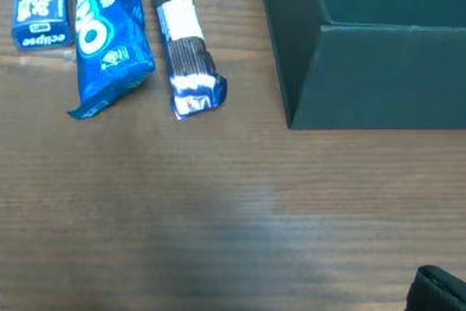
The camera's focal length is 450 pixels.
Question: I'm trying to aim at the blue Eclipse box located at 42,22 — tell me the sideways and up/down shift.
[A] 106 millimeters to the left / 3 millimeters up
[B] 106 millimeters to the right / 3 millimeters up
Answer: A

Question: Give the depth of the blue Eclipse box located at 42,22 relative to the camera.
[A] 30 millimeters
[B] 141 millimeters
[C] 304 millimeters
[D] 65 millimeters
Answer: C

